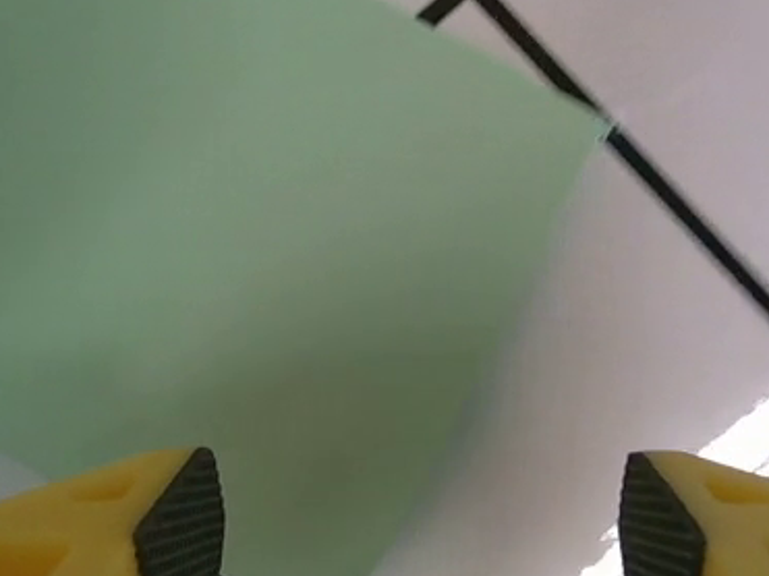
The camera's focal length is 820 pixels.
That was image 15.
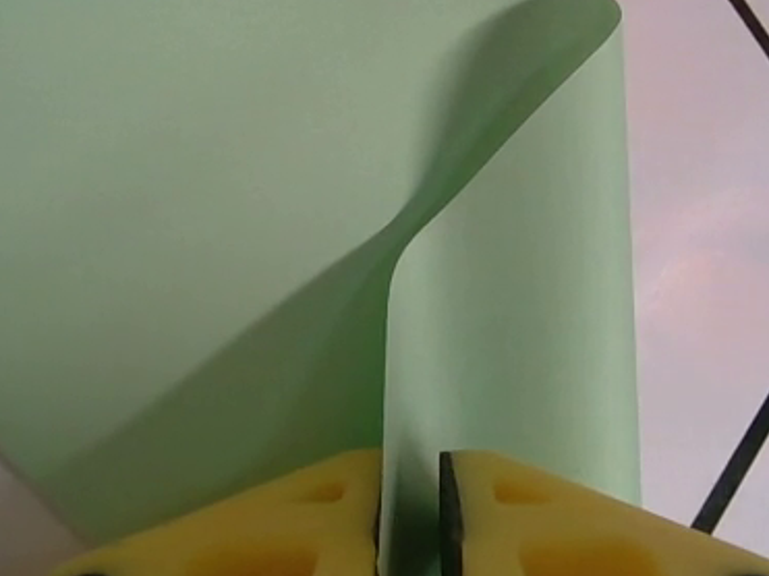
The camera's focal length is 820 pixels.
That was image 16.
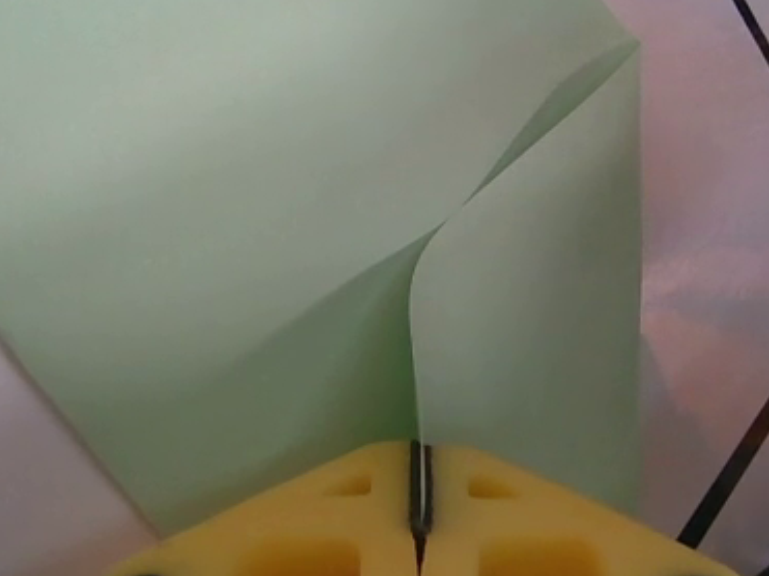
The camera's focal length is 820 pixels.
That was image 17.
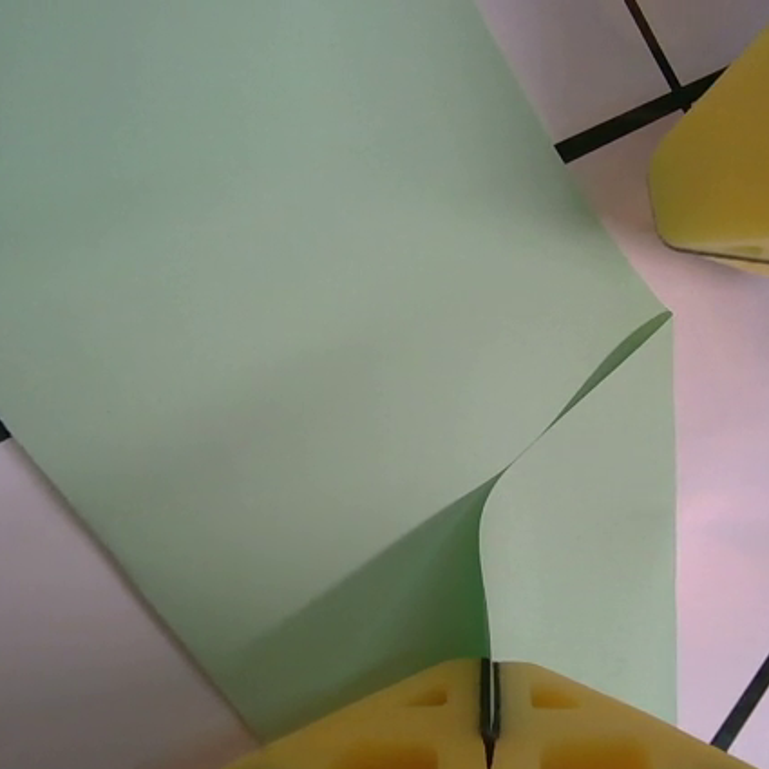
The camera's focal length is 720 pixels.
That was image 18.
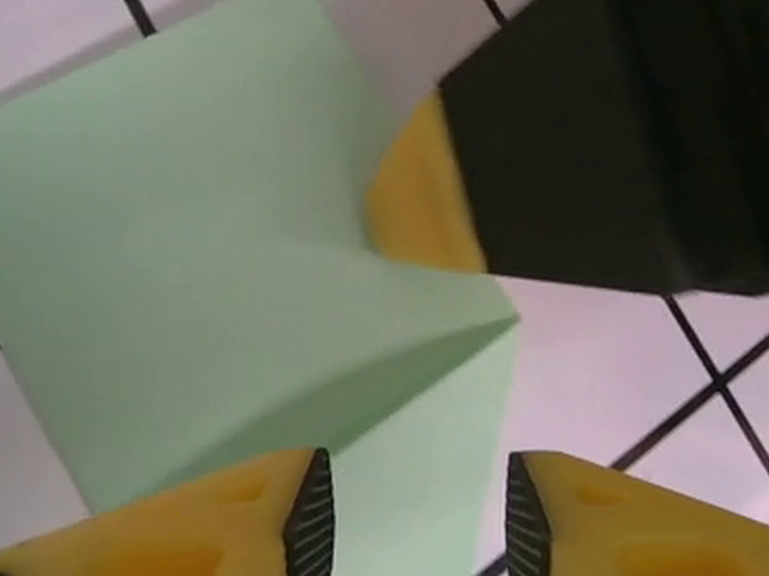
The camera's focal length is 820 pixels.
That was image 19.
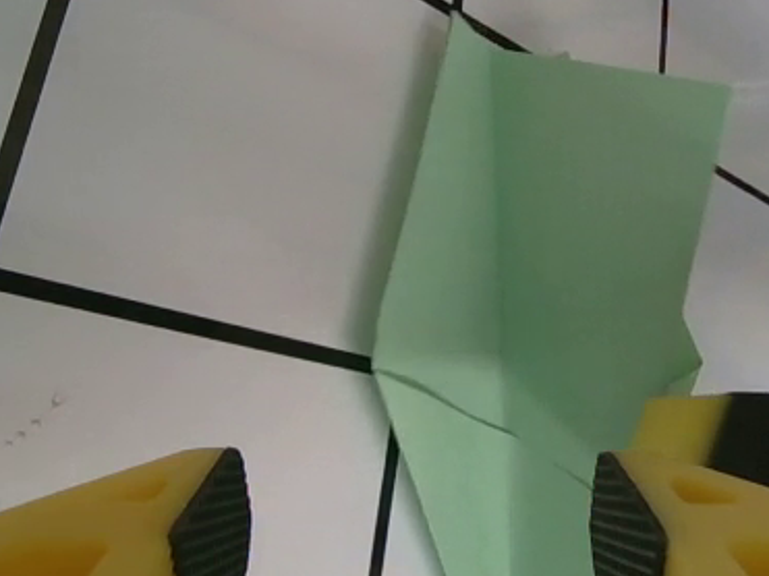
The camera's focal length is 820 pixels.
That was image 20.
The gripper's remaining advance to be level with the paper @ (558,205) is 0.12 m.
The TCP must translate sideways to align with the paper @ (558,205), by 0.04 m to the right.
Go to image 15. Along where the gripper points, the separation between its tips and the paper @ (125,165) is 0.06 m.
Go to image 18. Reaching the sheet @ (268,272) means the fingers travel 0.03 m to the left, 0.05 m up and 0.03 m forward.
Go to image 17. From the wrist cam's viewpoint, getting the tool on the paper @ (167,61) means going up.
